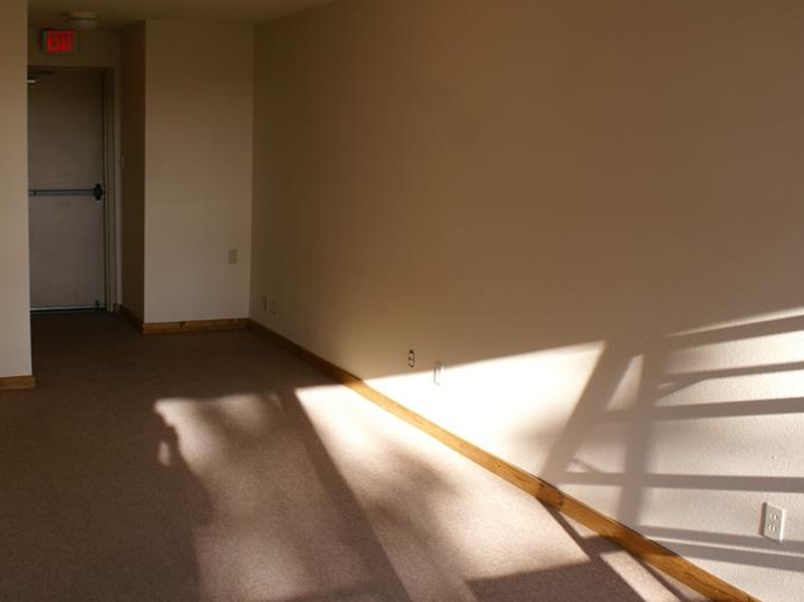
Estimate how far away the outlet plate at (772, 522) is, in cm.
289.4
